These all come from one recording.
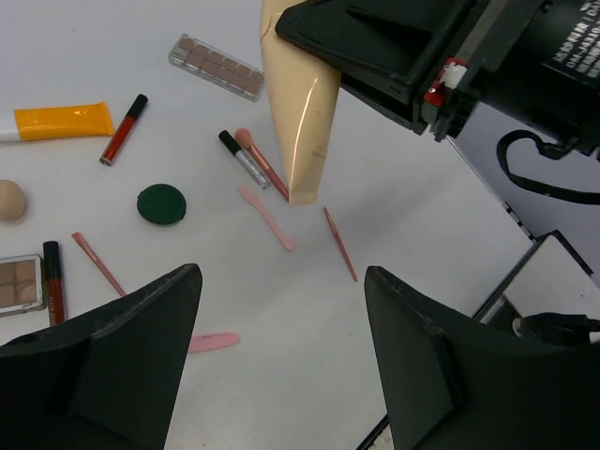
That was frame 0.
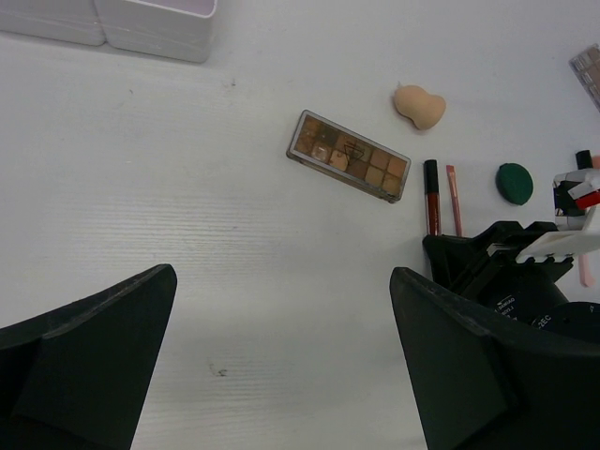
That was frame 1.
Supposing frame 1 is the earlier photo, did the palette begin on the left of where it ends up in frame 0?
No
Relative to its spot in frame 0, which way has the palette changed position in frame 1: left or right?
Right
